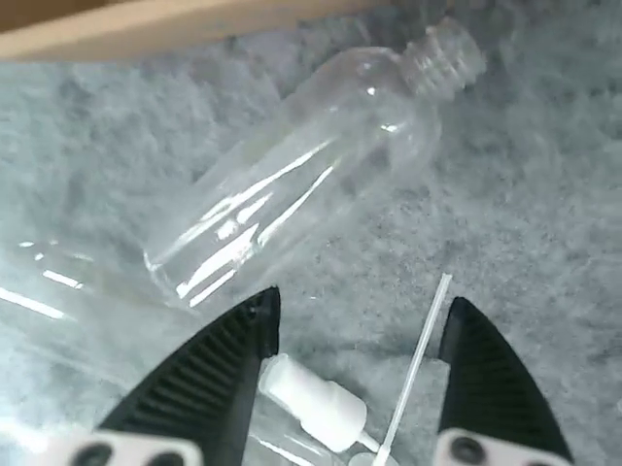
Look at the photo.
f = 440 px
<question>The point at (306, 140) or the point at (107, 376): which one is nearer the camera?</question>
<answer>The point at (306, 140)</answer>
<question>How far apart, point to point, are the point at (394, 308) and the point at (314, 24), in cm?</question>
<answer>11.2 centimetres</answer>
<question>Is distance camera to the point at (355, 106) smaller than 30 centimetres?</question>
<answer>Yep</answer>
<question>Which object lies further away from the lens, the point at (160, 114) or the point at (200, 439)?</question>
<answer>The point at (160, 114)</answer>
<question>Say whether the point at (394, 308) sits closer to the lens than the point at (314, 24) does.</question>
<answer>Nope</answer>
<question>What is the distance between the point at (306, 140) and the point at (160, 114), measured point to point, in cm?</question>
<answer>5.5 centimetres</answer>
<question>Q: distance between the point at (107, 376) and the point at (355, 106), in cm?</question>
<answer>16.0 centimetres</answer>
